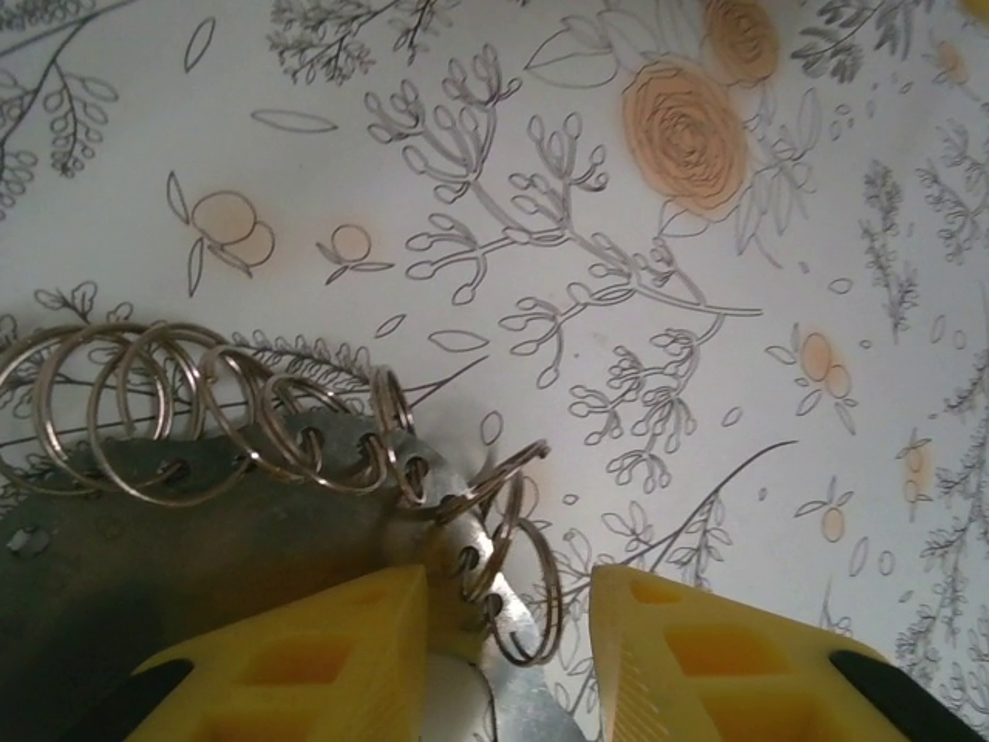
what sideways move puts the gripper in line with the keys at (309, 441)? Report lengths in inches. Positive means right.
-1.3
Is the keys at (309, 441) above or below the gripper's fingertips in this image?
above
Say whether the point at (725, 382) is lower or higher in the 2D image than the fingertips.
higher
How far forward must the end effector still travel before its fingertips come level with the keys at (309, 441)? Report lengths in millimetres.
14
